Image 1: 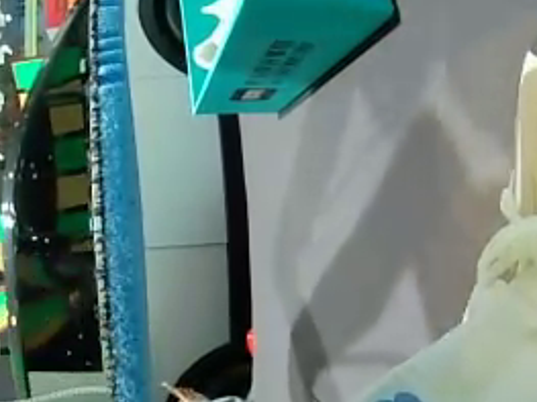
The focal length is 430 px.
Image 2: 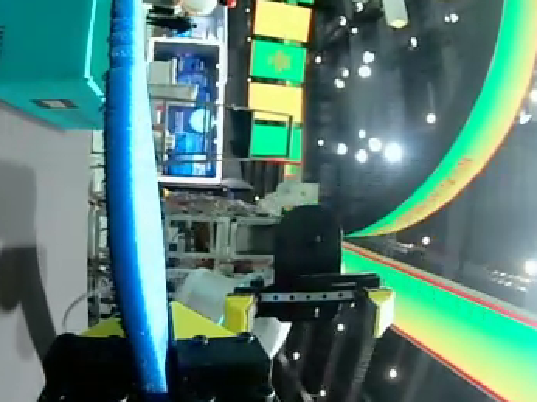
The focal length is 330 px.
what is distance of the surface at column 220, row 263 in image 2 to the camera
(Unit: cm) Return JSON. {"answer_cm": 244.4}
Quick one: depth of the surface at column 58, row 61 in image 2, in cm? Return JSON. {"answer_cm": 24.6}
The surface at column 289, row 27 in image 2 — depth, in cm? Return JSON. {"answer_cm": 584.0}
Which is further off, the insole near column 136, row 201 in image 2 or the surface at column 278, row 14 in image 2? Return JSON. {"answer": "surface at column 278, row 14 in image 2"}
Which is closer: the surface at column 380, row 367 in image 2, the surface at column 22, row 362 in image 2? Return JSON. {"answer": "surface at column 22, row 362 in image 2"}
